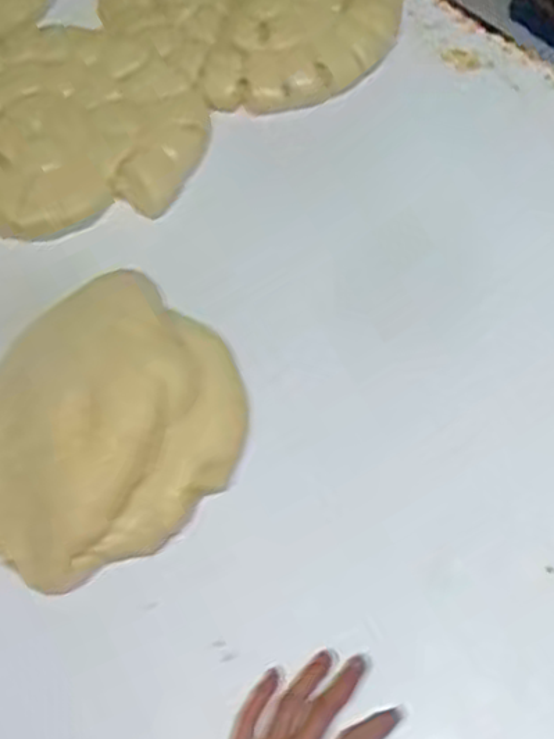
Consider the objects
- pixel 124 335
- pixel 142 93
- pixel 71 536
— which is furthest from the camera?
pixel 142 93

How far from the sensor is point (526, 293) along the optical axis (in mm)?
846

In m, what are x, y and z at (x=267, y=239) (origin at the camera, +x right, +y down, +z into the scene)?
(-0.009, -0.125, 0.910)

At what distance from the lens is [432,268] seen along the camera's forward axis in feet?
2.88

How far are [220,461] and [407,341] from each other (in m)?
0.21

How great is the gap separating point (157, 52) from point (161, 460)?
483 millimetres

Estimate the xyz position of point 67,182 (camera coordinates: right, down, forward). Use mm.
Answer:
(-202, -179, 914)

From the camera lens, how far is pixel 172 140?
952mm

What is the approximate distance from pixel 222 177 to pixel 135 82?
0.15 m

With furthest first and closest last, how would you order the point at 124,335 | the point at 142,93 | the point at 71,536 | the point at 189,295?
1. the point at 142,93
2. the point at 189,295
3. the point at 124,335
4. the point at 71,536

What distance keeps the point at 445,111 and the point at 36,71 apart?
42.2 centimetres

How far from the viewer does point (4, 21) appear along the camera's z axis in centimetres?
101.7

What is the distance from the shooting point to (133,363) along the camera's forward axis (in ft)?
2.56

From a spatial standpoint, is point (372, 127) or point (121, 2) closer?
point (372, 127)

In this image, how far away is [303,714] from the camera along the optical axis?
661 mm

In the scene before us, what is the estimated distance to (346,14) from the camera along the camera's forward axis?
100.3cm

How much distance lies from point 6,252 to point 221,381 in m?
0.28

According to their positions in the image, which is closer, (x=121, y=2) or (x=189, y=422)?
(x=189, y=422)

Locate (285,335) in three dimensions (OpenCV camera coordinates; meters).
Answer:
(0.008, -0.031, 0.855)

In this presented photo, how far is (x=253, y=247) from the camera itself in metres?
0.91

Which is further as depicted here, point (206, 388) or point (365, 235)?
point (365, 235)

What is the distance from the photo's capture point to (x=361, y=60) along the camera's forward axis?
99.2 cm

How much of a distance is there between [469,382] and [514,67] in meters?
0.41
